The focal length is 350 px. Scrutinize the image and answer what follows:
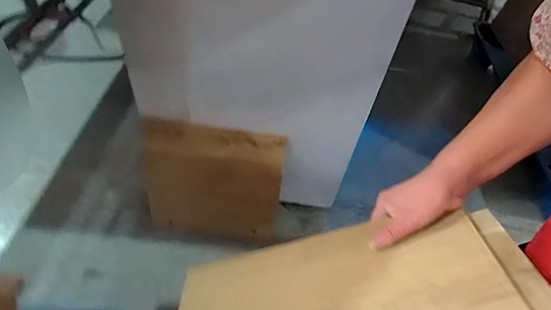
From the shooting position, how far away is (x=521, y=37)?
4.977ft

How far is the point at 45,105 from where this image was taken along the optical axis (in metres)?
1.477

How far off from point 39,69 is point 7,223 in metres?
0.600

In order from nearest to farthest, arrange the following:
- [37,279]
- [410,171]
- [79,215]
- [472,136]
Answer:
[472,136]
[37,279]
[79,215]
[410,171]

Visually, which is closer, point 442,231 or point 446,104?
point 442,231

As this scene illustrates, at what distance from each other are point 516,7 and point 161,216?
173.7 centimetres

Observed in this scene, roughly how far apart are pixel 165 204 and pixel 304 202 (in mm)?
419

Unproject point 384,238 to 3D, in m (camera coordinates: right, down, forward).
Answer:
(0.127, 0.097, 0.410)

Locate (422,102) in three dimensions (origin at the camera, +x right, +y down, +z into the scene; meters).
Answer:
(0.730, -0.262, 1.746)

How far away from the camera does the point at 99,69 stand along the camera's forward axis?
1.518 m

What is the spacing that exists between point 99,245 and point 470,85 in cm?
174.2

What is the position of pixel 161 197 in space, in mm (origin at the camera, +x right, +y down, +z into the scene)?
(-335, 124, 1029)

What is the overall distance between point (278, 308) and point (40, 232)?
2.869 feet

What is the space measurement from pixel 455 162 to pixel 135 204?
3.144ft

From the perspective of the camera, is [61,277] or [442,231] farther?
[61,277]

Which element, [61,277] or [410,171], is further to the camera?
[410,171]

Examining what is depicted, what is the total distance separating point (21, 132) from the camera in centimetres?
149.8

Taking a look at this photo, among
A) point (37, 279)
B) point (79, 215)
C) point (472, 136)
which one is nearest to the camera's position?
point (472, 136)

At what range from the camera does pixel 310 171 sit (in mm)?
1009

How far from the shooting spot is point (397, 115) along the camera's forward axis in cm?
173.3

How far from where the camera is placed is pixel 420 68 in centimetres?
175.4

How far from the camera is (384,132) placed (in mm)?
1710

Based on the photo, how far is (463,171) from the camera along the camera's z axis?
15.56 inches
